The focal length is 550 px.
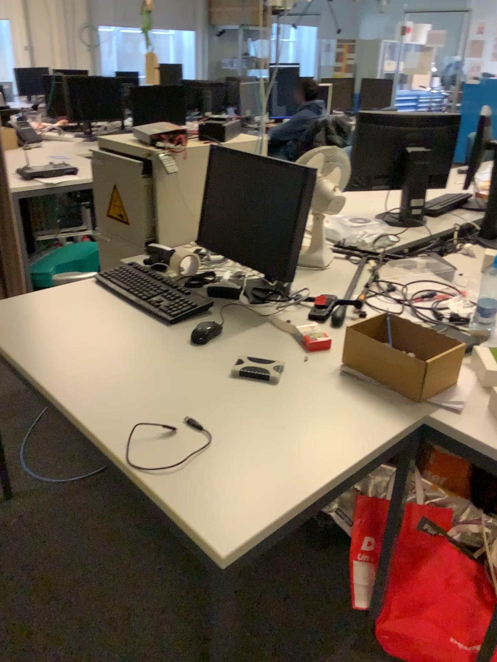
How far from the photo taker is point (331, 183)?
2018 mm

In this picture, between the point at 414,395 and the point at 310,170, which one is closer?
the point at 414,395

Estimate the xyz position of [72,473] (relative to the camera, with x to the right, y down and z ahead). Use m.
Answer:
(-0.66, 0.56, 2.05)

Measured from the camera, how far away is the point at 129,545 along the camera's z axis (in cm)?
177

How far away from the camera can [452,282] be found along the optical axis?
6.43ft

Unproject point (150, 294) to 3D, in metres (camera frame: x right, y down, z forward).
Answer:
(-0.31, -0.09, 1.72)

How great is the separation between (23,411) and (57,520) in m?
0.69

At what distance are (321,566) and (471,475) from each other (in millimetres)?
554

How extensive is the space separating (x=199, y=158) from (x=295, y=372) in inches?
43.1

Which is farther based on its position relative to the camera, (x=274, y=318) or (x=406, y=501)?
(x=406, y=501)

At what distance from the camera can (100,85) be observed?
4621 mm

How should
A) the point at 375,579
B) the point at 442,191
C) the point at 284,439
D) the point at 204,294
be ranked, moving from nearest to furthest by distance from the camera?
the point at 284,439, the point at 375,579, the point at 204,294, the point at 442,191

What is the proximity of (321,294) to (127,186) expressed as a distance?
90 cm

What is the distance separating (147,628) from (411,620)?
0.73 metres

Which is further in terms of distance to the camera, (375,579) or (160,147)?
(160,147)

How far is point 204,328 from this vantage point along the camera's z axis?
156 cm

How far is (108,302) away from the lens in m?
1.70

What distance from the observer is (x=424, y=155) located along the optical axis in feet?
8.40

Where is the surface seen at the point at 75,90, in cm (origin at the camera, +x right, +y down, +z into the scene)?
(-145, -196, 460)

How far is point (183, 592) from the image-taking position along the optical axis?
1627 millimetres

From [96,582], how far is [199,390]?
79 cm

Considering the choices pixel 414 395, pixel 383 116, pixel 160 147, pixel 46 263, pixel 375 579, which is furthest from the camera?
pixel 46 263

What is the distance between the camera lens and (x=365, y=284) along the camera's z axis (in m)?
1.94
